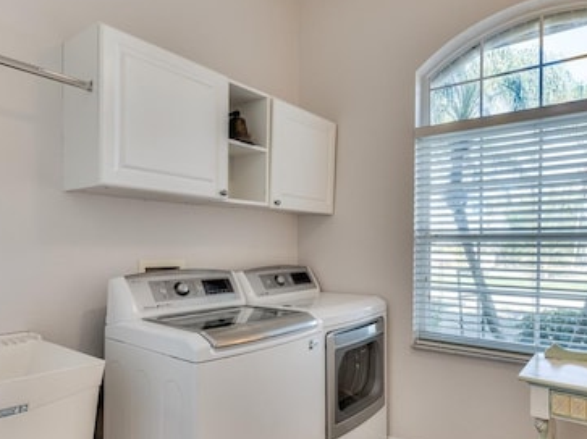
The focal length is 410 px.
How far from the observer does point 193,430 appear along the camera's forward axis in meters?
1.34

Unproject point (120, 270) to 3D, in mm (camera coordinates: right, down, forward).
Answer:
(-779, 244, 1992)

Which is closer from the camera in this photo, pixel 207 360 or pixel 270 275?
pixel 207 360

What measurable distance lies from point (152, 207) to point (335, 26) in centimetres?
173

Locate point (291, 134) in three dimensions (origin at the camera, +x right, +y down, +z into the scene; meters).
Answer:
(0.01, -0.48, 2.43)

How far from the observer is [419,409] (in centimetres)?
227

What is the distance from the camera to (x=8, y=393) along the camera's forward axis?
116 cm

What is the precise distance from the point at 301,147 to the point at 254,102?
0.37 m

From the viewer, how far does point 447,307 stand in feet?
7.38

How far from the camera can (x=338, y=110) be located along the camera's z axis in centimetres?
277

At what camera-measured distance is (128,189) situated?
1782 millimetres

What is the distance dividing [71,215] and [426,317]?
6.08ft

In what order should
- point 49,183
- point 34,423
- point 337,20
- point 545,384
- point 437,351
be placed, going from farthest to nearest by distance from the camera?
point 337,20, point 437,351, point 49,183, point 545,384, point 34,423

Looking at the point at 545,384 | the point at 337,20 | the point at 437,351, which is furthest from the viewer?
the point at 337,20

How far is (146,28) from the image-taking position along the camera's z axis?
2.20 meters

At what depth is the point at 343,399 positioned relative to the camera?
2.02 metres

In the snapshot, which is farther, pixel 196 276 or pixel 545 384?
pixel 196 276

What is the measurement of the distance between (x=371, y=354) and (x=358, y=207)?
912mm

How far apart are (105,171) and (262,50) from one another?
61.0 inches

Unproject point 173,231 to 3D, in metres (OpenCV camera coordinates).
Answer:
(-0.60, 0.07, 2.20)

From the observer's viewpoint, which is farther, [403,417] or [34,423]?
[403,417]

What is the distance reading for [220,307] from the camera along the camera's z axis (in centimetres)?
204

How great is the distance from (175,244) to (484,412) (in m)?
1.85
